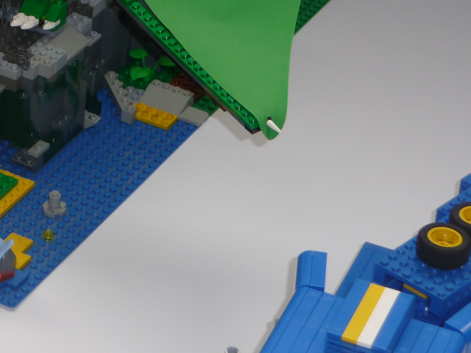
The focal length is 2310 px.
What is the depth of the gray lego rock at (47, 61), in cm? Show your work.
Edges: (22, 75), (66, 52)
Physical span ≈ 3.3 cm
Span in pixels = √((66 - 22)² + (75 - 52)²) = 50 px
Depth = focal length × physical span / span in pixels = 2310 × 3.3 / 50 = 152.5 cm
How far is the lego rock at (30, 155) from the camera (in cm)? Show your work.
Edges: (40, 140), (28, 168)
Physical span ≈ 2.1 cm
Span in pixels = √((40 - 28)² + (168 - 140)²) = 30 px
Depth = focal length × physical span / span in pixels = 2310 × 2.1 / 30 = 161.7 cm
